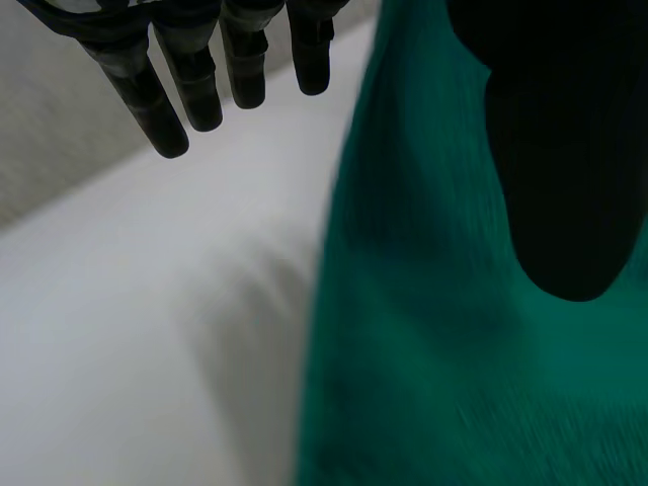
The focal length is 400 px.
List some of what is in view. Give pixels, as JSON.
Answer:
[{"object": "towel", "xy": [426, 335]}]

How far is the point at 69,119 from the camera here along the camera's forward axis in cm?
50.5

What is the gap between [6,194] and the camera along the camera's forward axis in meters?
0.50

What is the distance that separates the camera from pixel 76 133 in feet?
1.69

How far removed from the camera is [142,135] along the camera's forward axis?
1.841ft

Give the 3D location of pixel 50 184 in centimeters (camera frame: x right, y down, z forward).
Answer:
(-36.4, -8.2, 52.2)

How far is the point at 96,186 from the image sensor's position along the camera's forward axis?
503 mm

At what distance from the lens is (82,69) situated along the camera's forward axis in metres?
0.49

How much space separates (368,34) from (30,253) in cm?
58.6

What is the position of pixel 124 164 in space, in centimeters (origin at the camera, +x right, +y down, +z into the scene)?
(-27.0, -11.0, 53.2)

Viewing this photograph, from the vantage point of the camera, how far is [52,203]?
0.52 meters

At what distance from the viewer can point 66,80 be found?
19.16 inches
